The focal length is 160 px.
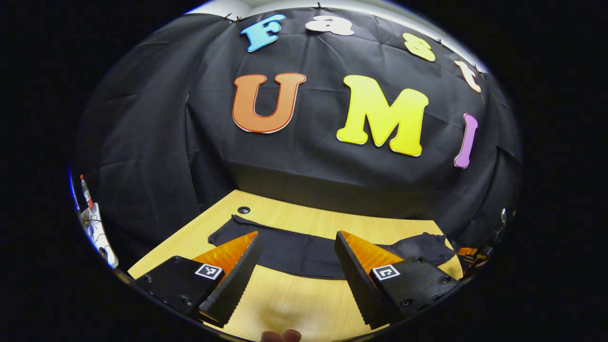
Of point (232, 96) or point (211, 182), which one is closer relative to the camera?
point (232, 96)

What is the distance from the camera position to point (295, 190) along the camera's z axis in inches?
24.97

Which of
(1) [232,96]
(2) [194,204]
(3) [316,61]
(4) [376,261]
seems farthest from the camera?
(2) [194,204]

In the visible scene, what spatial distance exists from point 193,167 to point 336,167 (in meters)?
0.720

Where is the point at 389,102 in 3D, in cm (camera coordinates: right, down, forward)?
(31.1, -29.4, 42.9)

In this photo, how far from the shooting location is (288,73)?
1.519ft

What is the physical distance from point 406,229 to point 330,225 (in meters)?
0.373

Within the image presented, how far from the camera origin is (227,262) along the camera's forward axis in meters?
0.082

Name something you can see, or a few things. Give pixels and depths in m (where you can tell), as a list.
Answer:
- jeans [294, 254]: 0.400 m
- table [308, 308]

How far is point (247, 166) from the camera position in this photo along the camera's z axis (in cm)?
61.8

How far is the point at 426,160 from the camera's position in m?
0.461

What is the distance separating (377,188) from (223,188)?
75.6 centimetres

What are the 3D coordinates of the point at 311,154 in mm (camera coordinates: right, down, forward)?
(30, -85, 554)

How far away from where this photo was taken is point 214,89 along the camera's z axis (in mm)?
519

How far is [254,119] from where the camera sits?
0.548 metres

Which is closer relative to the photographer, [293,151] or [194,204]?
[293,151]

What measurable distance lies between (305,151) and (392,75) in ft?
1.611

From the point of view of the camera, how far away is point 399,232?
52.7cm
